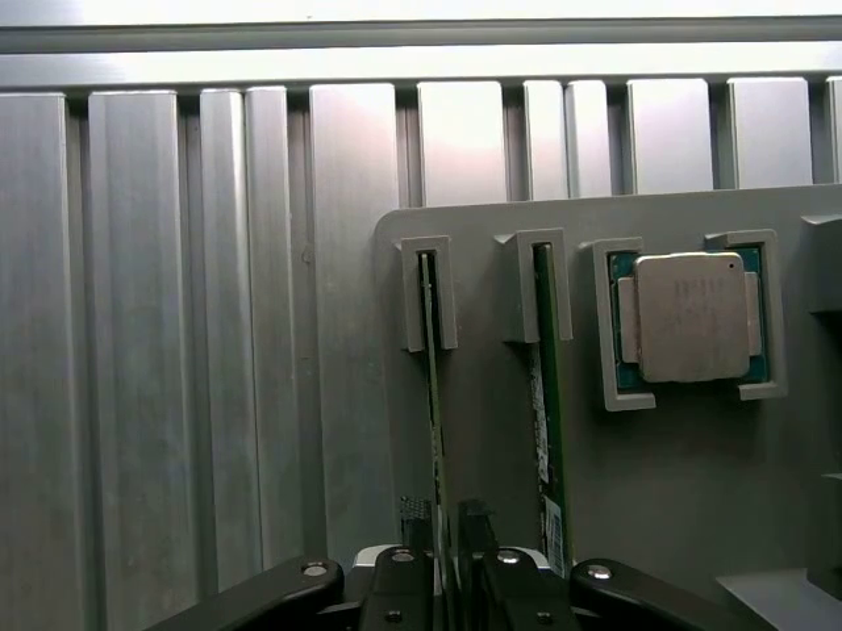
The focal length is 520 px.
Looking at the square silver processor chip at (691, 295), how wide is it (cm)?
3.8
